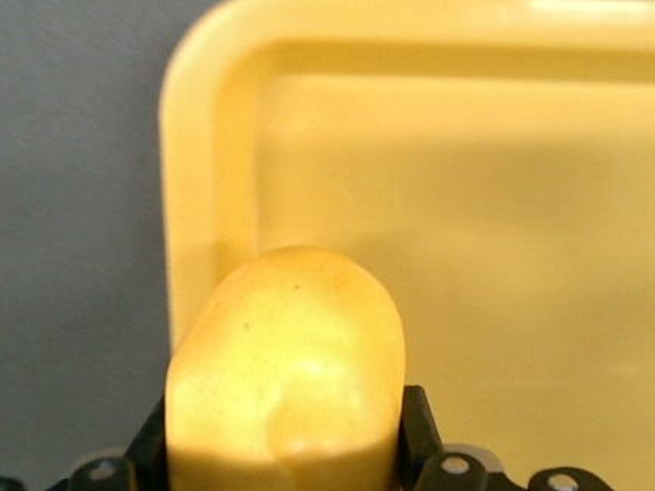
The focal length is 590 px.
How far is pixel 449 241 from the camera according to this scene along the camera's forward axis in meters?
0.202

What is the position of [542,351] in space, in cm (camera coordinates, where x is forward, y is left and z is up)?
(21.7, -8.0, -3.9)

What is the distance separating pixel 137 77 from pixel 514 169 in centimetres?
12.8

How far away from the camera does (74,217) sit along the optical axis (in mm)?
195

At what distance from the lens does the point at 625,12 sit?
0.166 meters

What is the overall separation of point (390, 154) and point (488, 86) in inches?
1.54

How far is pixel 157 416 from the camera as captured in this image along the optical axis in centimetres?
14.2

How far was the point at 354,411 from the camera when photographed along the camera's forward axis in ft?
0.413

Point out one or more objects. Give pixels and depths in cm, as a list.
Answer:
- potato (288, 417): 12.2 cm

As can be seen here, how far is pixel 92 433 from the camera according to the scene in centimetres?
21.9

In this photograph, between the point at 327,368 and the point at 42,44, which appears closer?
the point at 327,368

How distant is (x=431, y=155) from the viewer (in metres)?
0.194

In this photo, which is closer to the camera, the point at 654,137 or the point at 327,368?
the point at 327,368

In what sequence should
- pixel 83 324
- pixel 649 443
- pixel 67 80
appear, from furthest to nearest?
pixel 649 443, pixel 83 324, pixel 67 80

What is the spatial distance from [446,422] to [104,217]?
5.68 inches

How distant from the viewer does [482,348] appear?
21.5 centimetres

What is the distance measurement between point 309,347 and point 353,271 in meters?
0.027

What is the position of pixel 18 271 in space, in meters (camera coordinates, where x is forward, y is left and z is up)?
(0.200, 0.105, -0.009)
